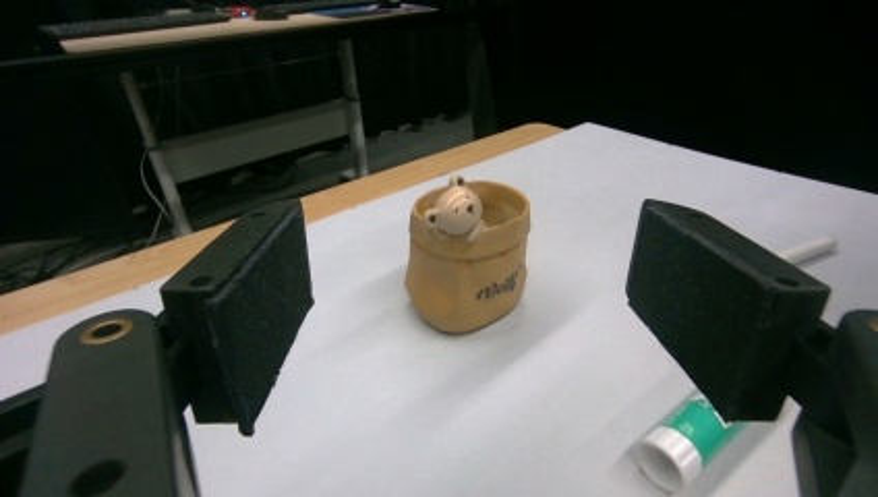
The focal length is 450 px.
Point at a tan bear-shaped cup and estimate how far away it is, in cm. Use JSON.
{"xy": [471, 216], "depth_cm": 25.2}
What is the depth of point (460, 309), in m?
0.29
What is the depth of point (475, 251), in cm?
27.0
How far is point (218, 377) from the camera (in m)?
0.07
